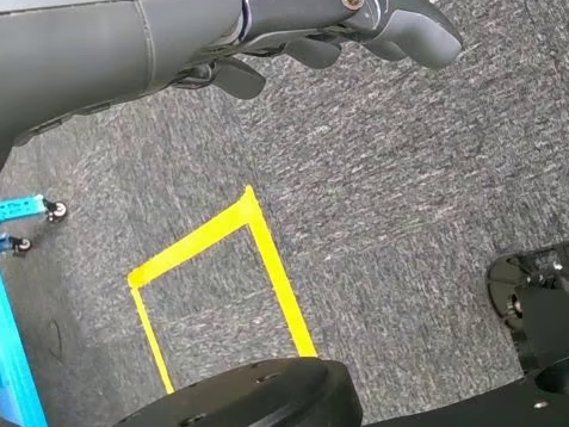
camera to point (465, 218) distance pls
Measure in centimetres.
68.2
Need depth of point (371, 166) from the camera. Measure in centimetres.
77.1
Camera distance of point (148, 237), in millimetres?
1214
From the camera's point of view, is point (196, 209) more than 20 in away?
Yep
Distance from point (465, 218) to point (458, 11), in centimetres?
27.0
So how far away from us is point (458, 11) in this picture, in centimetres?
64.1
